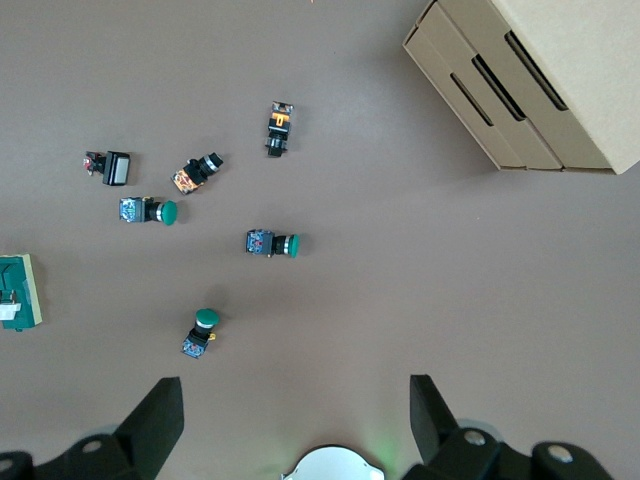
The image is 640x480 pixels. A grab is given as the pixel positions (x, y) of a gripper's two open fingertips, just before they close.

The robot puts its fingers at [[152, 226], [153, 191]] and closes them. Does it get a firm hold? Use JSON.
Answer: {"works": true}

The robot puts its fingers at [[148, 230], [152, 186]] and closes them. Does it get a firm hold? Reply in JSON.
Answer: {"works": true}

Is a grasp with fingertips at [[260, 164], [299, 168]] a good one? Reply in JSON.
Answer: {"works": false, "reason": "misses"}

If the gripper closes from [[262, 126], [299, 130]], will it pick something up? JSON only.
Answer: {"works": true}

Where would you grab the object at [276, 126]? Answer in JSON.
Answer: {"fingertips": [[264, 128], [297, 134]]}

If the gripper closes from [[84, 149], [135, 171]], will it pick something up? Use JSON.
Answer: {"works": true}

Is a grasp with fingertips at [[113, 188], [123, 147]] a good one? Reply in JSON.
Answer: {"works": true}

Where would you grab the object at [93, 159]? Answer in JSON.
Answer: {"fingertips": [[115, 196], [116, 140]]}

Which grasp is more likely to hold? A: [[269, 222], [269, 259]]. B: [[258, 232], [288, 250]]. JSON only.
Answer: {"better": "A", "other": "too_narrow"}

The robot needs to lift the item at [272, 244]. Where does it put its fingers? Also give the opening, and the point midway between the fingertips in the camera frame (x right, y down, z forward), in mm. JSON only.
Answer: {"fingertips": [[272, 258], [275, 224]], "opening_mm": 56, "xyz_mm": [-77, 0, 618]}

